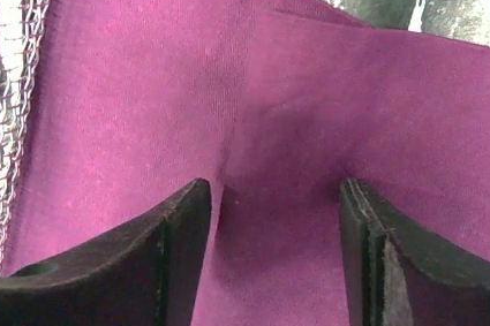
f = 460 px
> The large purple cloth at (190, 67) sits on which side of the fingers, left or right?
Left
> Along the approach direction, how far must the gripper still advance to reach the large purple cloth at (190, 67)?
33 mm
